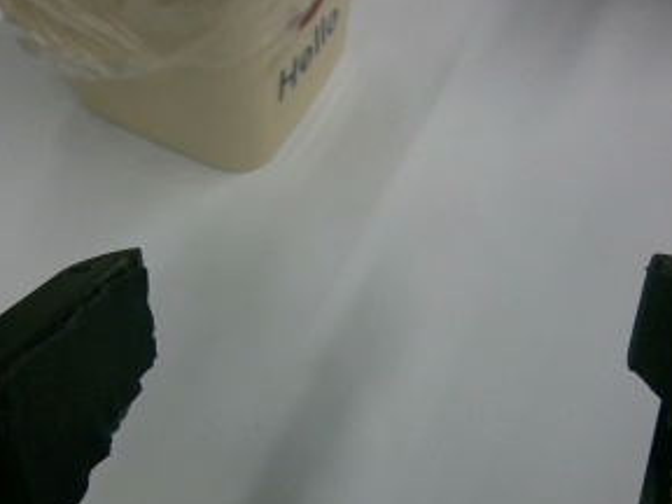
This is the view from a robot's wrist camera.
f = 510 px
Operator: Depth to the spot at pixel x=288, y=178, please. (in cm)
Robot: 31
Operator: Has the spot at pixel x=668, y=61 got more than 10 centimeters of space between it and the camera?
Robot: Yes
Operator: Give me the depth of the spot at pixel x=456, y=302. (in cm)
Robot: 27
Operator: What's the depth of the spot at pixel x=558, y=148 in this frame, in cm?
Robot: 32
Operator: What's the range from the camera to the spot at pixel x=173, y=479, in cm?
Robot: 23
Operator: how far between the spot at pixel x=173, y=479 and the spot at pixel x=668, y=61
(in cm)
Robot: 41
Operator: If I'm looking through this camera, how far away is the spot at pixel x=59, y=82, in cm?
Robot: 33
